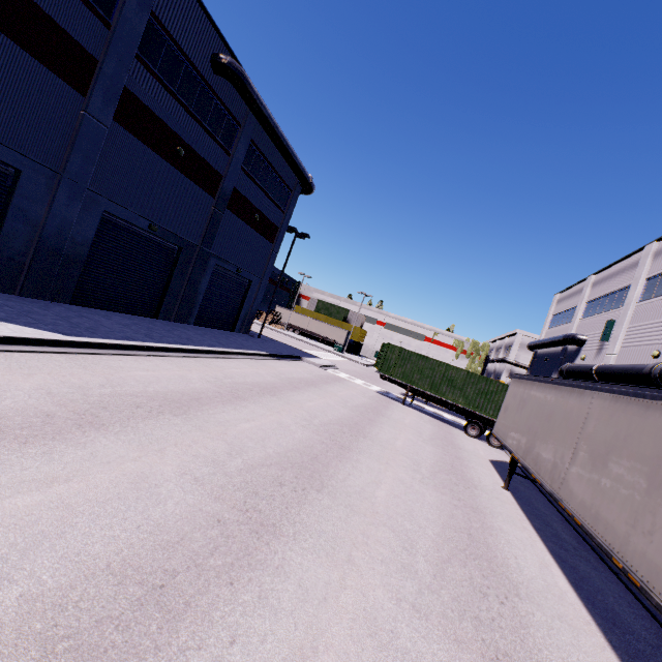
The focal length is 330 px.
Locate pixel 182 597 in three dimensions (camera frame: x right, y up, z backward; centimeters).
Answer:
(-153, -274, -341)

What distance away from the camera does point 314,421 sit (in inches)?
442

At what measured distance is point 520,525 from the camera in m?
8.62

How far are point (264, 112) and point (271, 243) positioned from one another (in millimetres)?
9812

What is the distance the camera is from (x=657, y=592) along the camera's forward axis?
4.22m

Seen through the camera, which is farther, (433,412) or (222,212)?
(433,412)

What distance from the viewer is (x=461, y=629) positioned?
4.35 meters

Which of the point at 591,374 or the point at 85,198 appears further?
the point at 591,374

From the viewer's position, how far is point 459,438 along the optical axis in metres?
17.8

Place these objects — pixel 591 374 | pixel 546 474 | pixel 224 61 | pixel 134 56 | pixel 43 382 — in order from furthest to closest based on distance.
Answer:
pixel 591 374 → pixel 224 61 → pixel 134 56 → pixel 546 474 → pixel 43 382

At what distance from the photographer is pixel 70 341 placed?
9508 millimetres

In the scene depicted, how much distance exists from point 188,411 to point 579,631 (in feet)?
27.8

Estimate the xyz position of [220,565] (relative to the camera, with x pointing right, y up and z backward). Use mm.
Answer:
(-1325, -2817, -3980)

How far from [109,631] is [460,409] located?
20324 mm

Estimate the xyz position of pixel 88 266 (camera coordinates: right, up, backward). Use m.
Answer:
(-11.02, 2.94, -15.03)

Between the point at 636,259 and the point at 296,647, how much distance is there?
29541mm

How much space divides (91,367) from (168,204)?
38.3 ft

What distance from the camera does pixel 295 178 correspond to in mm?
27594

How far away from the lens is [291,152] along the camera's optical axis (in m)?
23.5

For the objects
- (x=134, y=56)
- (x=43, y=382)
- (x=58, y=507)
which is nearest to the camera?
(x=58, y=507)

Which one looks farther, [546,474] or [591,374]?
[591,374]

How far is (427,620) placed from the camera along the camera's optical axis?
14.1 feet

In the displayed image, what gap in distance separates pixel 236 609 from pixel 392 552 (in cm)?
291
